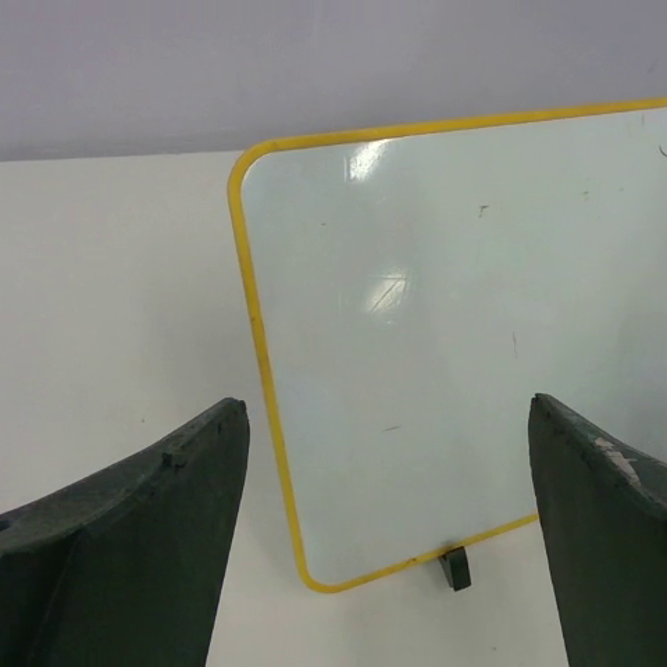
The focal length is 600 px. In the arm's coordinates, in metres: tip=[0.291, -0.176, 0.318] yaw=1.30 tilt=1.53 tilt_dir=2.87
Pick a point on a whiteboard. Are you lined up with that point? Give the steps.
Whiteboard: at (489, 257)
Going straight down, the gripper lands at: (322, 641)
Offset right in the picture ≈ 0.076 m
Offset up in the picture ≈ 0.172 m
Picture right, in the arm's axes = (cos(yaw), sin(yaw)) = (cos(1.30), sin(1.30)) = (0.267, 0.964)
Picture up, in the arm's axes = (-sin(yaw), cos(yaw)) = (-0.964, 0.267)
Move = offset right * picture right + offset up * picture up = 0.076 * (0.267, 0.964) + 0.172 * (-0.964, 0.267) = (-0.146, 0.119) m
Target = tip + move = (0.291, -0.176) + (-0.146, 0.119) = (0.145, -0.057) m
Length of the move = sqrt((-0.146)^2 + 0.119^2) = 0.188 m
Lined up (within 0.02 m)? 0.188 >= 0.02, so no
